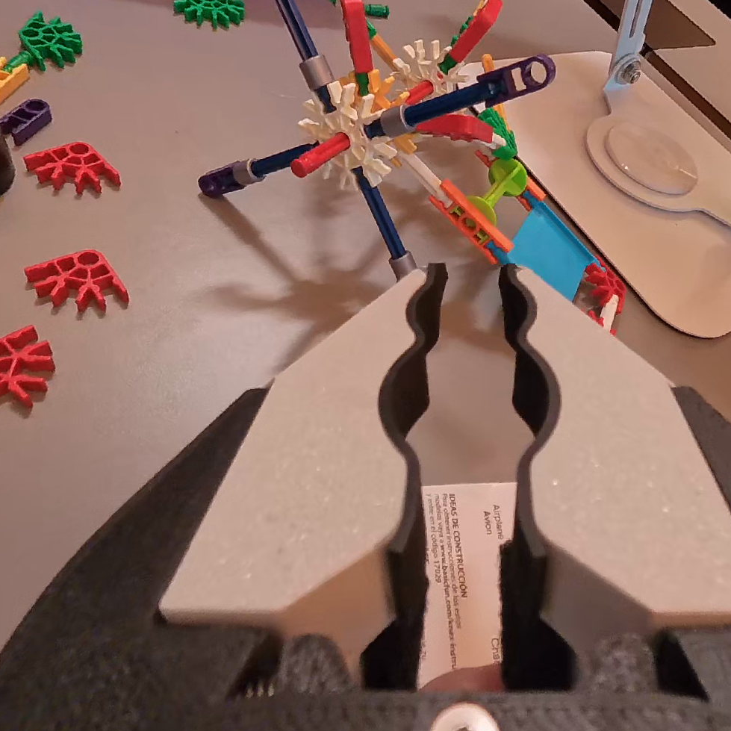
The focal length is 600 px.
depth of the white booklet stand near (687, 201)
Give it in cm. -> It's 32.0 centimeters away.
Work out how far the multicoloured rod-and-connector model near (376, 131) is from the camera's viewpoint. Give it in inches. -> About 8.1 inches from the camera.
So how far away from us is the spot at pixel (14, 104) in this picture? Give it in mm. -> It's roughly 279 millimeters from the lens.
